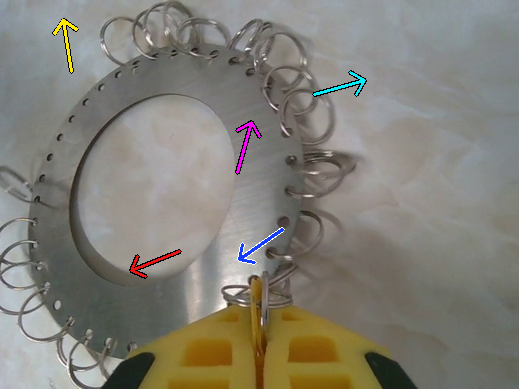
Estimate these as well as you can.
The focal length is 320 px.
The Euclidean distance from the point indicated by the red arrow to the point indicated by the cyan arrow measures 4.9in.
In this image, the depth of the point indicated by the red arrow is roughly 5.4in.
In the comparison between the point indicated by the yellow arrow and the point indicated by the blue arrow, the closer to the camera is the point indicated by the blue arrow.
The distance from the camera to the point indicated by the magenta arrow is 5.4in.
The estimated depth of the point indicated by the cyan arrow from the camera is 5.0in.
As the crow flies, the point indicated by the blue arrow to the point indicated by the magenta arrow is 2.3in.
